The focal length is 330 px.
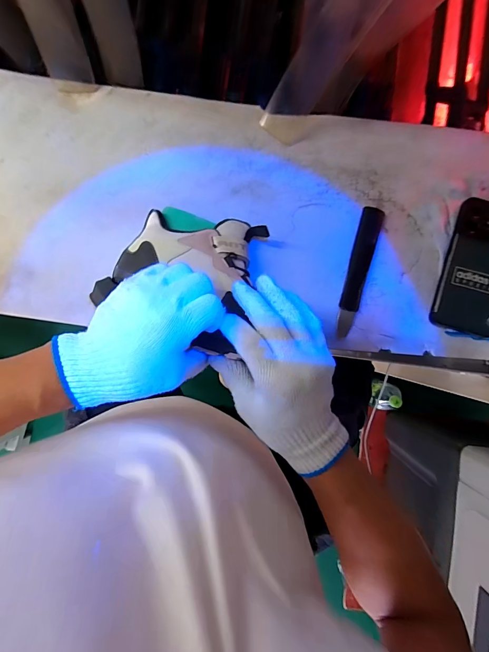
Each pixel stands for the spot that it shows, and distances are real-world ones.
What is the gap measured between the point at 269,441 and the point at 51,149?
1.409 ft

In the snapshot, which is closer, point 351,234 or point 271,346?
point 271,346

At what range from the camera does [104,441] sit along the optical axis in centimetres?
28.7

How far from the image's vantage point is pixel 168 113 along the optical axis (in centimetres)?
41.6

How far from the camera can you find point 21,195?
1.341 feet

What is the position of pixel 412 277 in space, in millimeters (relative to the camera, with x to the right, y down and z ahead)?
(215, -62, 428)

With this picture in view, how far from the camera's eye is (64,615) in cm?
15.2

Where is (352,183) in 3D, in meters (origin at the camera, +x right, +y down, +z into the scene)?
(0.138, -0.183, 0.429)

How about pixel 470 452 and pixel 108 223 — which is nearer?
pixel 108 223

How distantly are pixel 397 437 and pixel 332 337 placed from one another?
2.464ft

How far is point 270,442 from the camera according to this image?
0.317m

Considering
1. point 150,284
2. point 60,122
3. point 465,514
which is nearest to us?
point 150,284

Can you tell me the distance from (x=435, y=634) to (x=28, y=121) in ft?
2.319

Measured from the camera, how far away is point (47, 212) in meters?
0.411

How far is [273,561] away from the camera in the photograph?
238 millimetres

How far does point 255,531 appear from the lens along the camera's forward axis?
9.91 inches

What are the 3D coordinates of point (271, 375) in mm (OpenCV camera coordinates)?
(22, 42, 282)

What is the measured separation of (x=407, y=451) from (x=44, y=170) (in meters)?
1.037

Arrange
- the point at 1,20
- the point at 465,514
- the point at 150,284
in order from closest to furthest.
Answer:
the point at 150,284, the point at 1,20, the point at 465,514

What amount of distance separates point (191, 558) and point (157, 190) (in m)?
0.389

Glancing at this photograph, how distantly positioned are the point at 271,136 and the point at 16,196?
12.74 inches

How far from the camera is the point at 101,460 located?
0.848ft

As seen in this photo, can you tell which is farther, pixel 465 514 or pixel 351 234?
pixel 465 514
